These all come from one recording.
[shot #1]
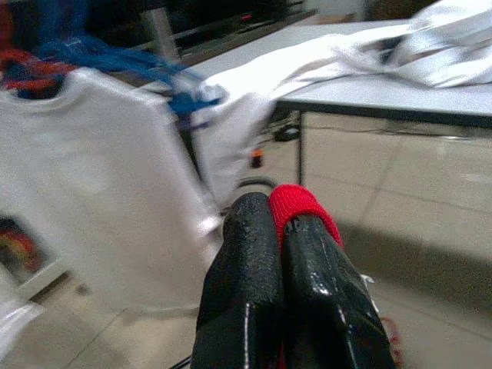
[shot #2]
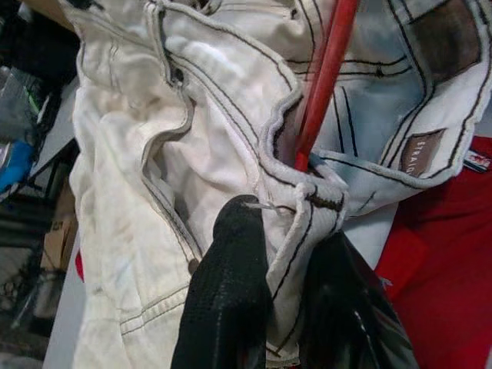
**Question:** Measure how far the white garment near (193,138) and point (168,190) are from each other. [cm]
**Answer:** 3.3 centimeters.

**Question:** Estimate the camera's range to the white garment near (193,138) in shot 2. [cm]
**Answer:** 15.6 centimeters.

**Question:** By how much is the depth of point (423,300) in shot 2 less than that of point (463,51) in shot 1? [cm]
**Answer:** 25.4 centimeters.

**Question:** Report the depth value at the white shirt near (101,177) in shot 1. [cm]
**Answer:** 45.5 centimeters.

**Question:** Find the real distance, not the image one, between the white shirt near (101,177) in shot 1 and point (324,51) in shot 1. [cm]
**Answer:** 39.1 centimeters.

